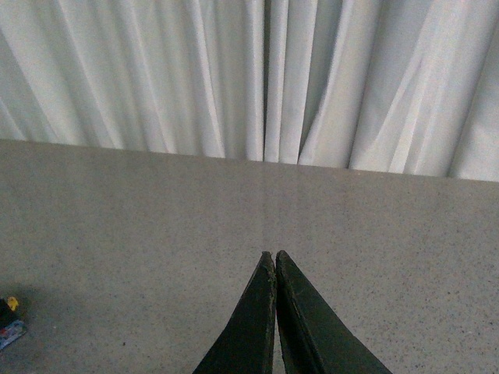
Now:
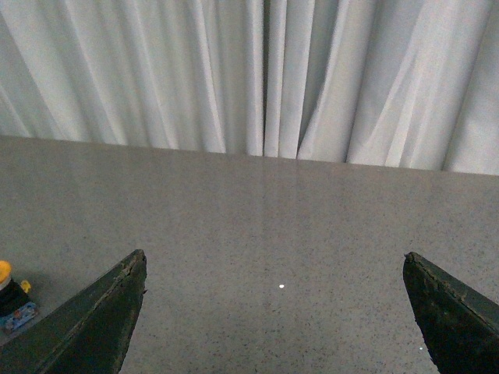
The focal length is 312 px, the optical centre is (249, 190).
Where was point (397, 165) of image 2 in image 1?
[401, 171]
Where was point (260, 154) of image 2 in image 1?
[260, 159]
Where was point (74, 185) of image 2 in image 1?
[68, 191]
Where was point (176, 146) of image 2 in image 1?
[174, 151]
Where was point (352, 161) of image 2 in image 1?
[354, 167]
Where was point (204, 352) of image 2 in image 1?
out of view
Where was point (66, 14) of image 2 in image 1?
[61, 15]
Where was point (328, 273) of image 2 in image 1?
[331, 288]
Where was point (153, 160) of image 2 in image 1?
[150, 165]
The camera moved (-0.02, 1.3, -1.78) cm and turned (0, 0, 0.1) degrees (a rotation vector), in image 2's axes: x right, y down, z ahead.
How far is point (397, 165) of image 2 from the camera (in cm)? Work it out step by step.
Match in image 1: (401, 171)
Lens distortion: small
Without the rotation = (401, 171) rotated by (0, 0, -0.1) degrees = (401, 171)
Parallax in y = 171 - 165 = 6 px, too small to triangulate
Depth by eye: about 61.2 cm
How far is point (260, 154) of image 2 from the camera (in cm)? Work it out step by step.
Match in image 1: (260, 159)
Lens distortion: small
Without the rotation = (260, 159) rotated by (0, 0, -0.1) degrees = (260, 159)
Parallax in y = 159 - 154 = 5 px, too small to triangulate
Depth by eye: about 68.5 cm
